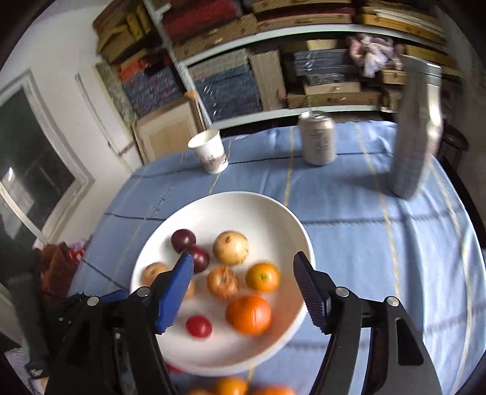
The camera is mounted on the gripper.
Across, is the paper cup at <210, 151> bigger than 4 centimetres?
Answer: yes
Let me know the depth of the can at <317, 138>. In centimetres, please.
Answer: 28.2 centimetres or so.
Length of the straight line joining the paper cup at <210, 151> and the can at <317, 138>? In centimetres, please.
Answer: Straight line: 21.2 centimetres.
